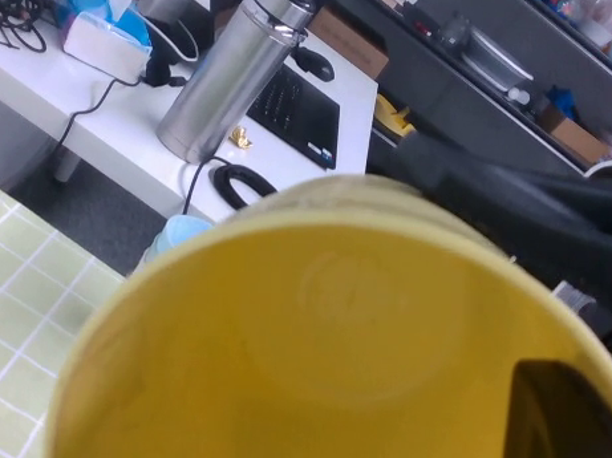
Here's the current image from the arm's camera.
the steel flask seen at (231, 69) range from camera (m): 0.9
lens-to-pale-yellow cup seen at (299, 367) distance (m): 0.2
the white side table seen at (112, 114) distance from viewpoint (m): 1.0
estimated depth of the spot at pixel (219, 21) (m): 1.3
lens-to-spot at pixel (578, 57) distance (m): 2.6
